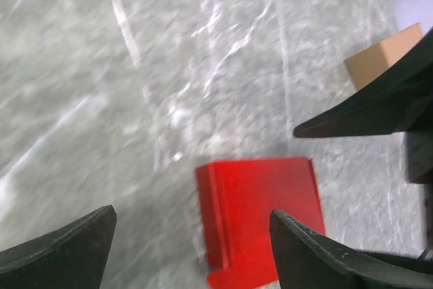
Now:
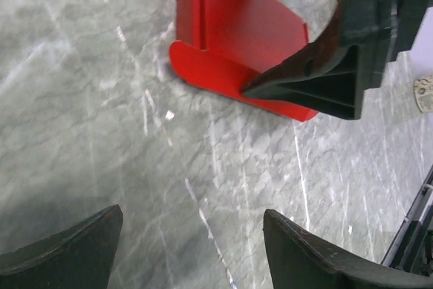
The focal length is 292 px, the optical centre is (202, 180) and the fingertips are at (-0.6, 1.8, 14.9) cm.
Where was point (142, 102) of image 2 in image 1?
[155, 146]
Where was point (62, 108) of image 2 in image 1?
[93, 146]
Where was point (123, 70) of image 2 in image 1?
[144, 119]
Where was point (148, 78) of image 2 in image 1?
[163, 126]
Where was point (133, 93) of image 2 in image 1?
[149, 138]
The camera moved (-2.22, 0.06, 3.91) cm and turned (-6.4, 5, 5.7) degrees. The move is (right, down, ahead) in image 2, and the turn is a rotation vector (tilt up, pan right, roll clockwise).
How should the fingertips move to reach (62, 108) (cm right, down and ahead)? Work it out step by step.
In image 1: (93, 146)
Lens distortion: small
Corrected for the turn = (93, 146) rotated by (6.4, -5, -5.7) degrees = (56, 123)
Parallax in y = 123 − 108 = 15 px
Pixels from centre = 123 − 180 = -57 px
Depth = (focal length × move down − pixels from centre × move ahead) / parallax = (292 × 0.06 − (-57) × 3.91) / 15 = (17.52 − (-222.87)) / 15 = 240.39 / 15 = 16.0 cm
Right of the camera = (x − centre x) × depth / focal length = (62 − 202) × 16.0 / 292 = -7.7 cm
Down from the camera = (y − centre y) × depth / focal length = (108 − 180) × 16.0 / 292 = -3.9 cm
From the fingertips = (right, down, depth) − fingertips = (-7.7, -3.9, 16.0) − (-0.6, 1.8, 14.9) = (-7.1, -5.7, 1.1) cm
Between the fingers? no
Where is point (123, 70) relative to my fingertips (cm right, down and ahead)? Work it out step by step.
In image 1: (144, 119)
Lens distortion: small
Corrected for the turn = (144, 119) rotated by (6.4, -5, -5.7) degrees = (107, 90)
Parallax in y = 90 − 70 = 20 px
Pixels from centre = 90 − 180 = -90 px
Depth = (focal length × move down − pixels from centre × move ahead) / parallax = (292 × 0.06 − (-90) × 3.91) / 20 = (17.52 − (-351.9)) / 20 = 369.42 / 20 = 18.5 cm
Right of the camera = (x − centre x) × depth / focal length = (123 − 202) × 18.5 / 292 = -5.0 cm
Down from the camera = (y − centre y) × depth / focal length = (70 − 180) × 18.5 / 292 = -7.0 cm
From the fingertips = (right, down, depth) − fingertips = (-5.0, -7.0, 18.5) − (-0.6, 1.8, 14.9) = (-4.4, -8.8, 3.6) cm
Between the fingers? no
